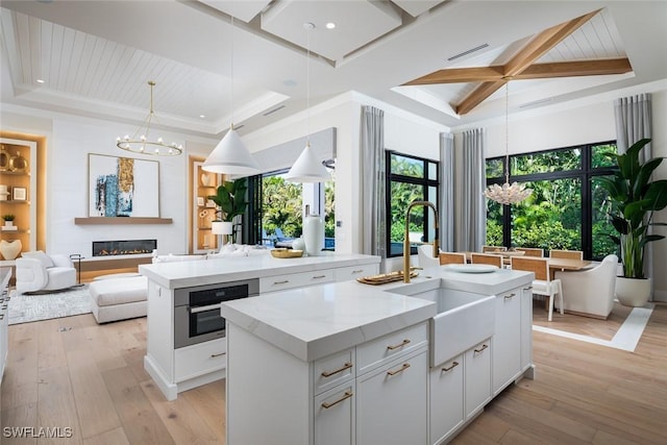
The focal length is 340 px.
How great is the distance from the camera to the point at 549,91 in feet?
17.5

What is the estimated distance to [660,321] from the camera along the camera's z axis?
3.94m

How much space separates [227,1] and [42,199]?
5.82m

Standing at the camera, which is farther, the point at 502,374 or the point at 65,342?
the point at 65,342

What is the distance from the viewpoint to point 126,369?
277cm

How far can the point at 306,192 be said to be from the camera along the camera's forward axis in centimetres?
734

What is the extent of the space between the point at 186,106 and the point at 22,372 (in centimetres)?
501

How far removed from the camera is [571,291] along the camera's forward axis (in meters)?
4.29

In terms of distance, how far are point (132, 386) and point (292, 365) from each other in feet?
6.60

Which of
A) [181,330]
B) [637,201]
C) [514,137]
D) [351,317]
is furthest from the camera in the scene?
[514,137]

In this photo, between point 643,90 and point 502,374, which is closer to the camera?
point 502,374

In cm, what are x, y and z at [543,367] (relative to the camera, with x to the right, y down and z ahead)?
(173, 120, 278)

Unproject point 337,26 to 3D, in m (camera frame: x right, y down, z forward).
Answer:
(0.03, -1.87, 3.21)

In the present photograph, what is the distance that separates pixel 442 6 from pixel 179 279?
10.2 feet

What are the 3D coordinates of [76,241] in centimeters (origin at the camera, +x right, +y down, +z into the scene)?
(-484, 35, 635)

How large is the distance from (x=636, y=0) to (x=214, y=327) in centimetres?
447

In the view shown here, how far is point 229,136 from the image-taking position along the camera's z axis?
114 inches

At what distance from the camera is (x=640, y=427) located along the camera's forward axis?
6.48ft

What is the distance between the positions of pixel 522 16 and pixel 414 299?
292 cm

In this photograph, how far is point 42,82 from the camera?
5250mm

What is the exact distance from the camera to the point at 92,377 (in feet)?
8.61

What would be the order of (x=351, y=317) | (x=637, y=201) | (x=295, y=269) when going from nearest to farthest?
(x=351, y=317)
(x=295, y=269)
(x=637, y=201)
